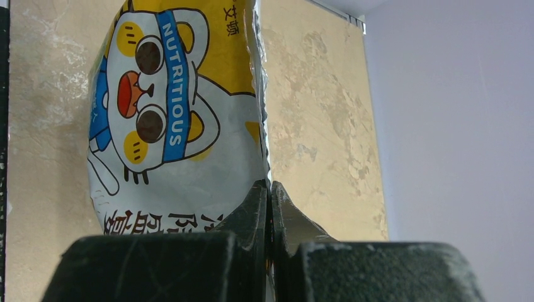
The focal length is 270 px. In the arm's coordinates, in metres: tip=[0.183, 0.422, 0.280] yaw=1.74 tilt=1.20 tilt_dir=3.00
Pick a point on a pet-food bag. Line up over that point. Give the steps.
Pet-food bag: at (177, 154)
Spot straight below the gripper: (140, 220)
Offset right in the image ≈ -0.033 m (measured in the arm's xy plane; from this camera angle, the point appears right of the landing spot)
Offset up in the image ≈ 0.035 m
Image right, in the arm's axes = (cos(yaw), sin(yaw)) = (cos(1.74), sin(1.74)) = (-0.168, 0.986)
Image up, in the arm's axes = (-sin(yaw), cos(yaw)) = (-0.986, -0.168)
Move = offset right × image right + offset up × image up = -0.033 × (-0.168, 0.986) + 0.035 × (-0.986, -0.168) = (-0.029, -0.038) m
Target = tip + move = (0.183, 0.422) + (-0.029, -0.038) = (0.154, 0.384) m
Length of the move = √((-0.029)² + (-0.038)²) = 0.048 m
Already lined up (within 0.02 m)? 0.048 ≥ 0.02, so no
